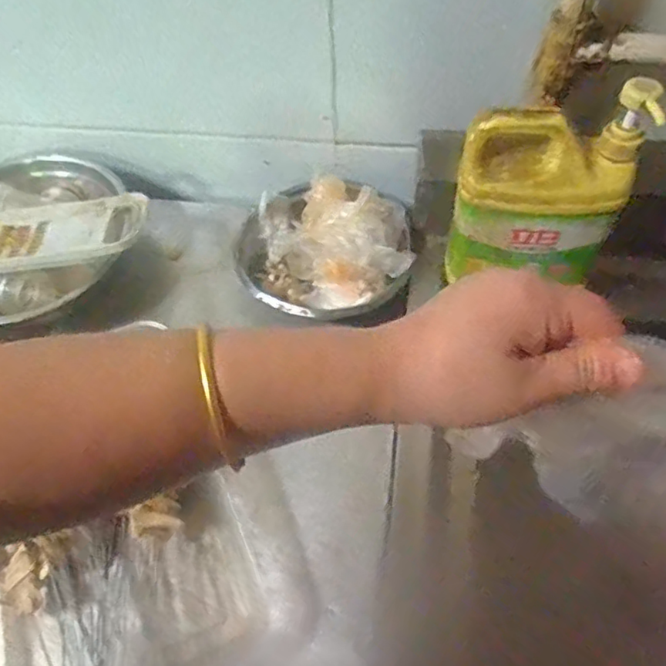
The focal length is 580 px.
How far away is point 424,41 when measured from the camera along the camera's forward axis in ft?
1.969

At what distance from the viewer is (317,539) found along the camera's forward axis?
54.0 centimetres

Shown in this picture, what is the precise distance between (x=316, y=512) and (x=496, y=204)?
1.080ft

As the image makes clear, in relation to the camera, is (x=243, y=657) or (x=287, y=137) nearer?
(x=243, y=657)

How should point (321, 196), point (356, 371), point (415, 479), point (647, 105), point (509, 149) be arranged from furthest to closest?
1. point (321, 196)
2. point (415, 479)
3. point (509, 149)
4. point (647, 105)
5. point (356, 371)

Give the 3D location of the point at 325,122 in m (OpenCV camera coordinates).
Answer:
(-0.008, -0.243, 0.671)

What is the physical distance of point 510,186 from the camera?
506mm

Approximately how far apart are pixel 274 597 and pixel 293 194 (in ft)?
1.489

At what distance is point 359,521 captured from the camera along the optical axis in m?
0.540

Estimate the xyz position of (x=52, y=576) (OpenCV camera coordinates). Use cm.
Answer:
(-24.7, 21.5, 51.2)

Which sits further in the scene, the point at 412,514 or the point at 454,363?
the point at 412,514

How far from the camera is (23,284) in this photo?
630 mm

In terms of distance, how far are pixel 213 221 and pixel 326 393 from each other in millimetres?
562

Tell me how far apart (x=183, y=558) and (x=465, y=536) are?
26.2 cm

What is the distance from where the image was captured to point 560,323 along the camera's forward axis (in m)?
0.260

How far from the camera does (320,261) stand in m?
0.637

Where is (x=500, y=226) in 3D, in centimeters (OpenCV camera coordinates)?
(15.5, -9.9, 53.6)

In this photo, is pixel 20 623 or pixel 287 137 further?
pixel 287 137

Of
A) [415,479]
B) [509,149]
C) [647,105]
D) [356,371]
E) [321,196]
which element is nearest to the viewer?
[356,371]

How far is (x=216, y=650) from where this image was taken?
1.651 feet

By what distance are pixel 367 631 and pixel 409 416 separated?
324 mm

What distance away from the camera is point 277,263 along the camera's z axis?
27.00 inches

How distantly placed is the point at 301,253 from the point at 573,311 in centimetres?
42.7
